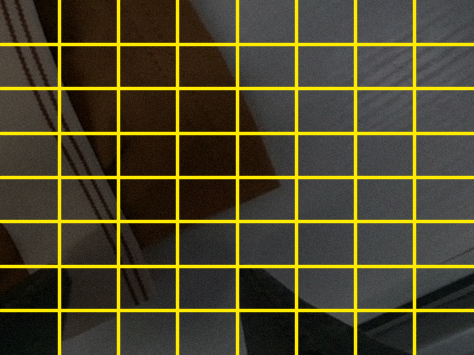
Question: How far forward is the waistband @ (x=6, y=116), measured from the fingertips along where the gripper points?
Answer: 1.0 inches.

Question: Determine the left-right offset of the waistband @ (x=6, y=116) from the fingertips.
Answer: 1.5 inches left.

